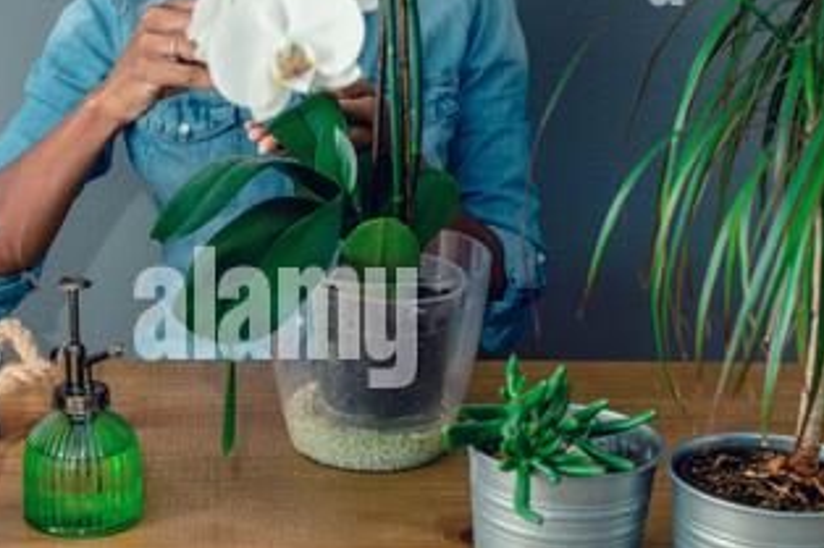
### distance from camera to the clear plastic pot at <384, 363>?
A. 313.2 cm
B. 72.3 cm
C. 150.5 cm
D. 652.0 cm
C.

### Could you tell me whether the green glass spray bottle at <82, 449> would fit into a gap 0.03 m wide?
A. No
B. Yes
A.

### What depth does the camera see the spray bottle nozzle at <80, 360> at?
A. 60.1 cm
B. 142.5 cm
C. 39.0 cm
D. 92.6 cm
B.

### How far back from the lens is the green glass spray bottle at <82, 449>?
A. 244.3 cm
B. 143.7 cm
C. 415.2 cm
B.

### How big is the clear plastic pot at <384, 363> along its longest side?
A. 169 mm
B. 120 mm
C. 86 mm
A.

